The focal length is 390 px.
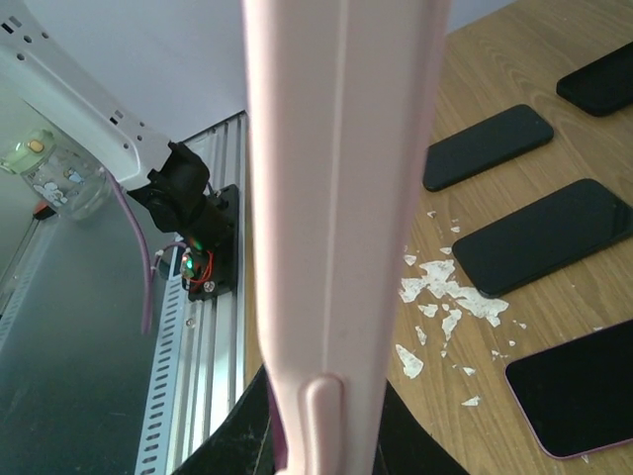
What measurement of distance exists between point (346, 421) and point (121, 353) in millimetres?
527

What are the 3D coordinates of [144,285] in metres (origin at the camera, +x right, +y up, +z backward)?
(-0.254, -0.068, -0.566)

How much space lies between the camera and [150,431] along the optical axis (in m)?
0.412

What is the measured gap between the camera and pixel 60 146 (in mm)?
720

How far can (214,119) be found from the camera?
767 millimetres

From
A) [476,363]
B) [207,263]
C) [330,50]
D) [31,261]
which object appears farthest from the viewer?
[31,261]

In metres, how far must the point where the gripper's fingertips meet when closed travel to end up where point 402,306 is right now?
0.295

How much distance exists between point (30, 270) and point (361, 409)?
2.928ft

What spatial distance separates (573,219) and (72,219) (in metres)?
0.852

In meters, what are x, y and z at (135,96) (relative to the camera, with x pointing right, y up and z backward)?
(-0.338, 0.264, -0.713)

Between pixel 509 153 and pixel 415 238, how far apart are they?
0.141 metres

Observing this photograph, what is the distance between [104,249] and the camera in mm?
675

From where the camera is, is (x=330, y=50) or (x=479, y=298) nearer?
(x=330, y=50)

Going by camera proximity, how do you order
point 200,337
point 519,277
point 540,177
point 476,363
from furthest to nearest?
point 200,337 > point 540,177 > point 519,277 > point 476,363

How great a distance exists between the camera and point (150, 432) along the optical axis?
41.2 cm

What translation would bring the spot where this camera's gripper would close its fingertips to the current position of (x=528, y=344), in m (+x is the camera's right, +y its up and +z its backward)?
(0.170, -0.053, -0.215)

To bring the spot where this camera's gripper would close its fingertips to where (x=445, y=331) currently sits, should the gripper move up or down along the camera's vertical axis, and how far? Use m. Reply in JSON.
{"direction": "down", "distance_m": 0.049}

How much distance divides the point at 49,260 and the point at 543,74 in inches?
34.45

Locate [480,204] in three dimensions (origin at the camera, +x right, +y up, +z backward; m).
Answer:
(0.172, 0.037, -0.409)

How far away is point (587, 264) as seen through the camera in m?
0.328

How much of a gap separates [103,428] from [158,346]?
10.5 cm

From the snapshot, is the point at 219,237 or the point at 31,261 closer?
the point at 219,237

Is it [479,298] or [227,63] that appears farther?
[227,63]

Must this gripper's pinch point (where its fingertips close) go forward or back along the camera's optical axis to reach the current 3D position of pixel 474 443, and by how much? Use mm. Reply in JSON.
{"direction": "forward", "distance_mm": 191}

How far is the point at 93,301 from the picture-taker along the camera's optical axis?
598 mm

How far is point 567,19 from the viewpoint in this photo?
1.725 feet

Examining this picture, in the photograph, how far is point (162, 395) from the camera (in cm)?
43.5
